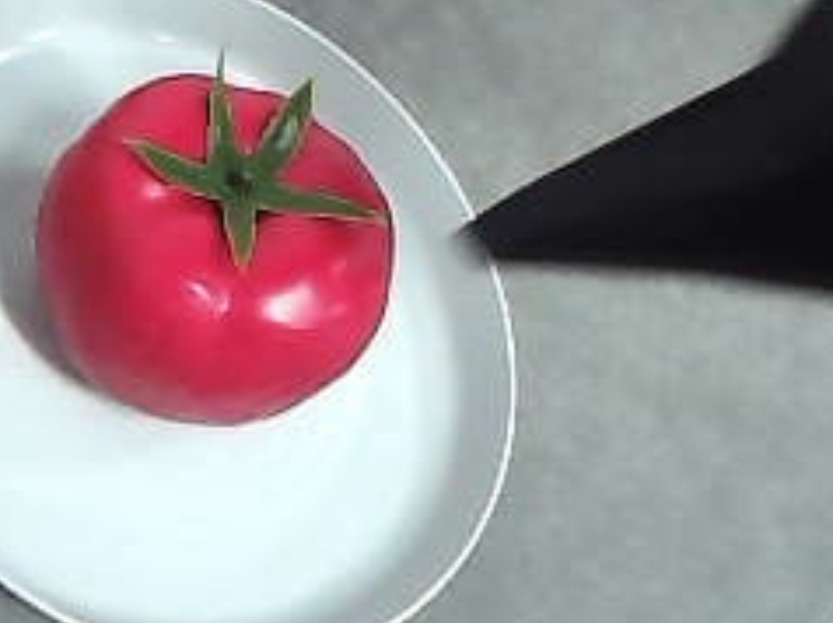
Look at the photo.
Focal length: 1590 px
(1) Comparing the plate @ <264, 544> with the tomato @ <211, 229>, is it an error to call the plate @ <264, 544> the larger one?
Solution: no
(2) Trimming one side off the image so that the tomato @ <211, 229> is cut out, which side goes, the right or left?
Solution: left
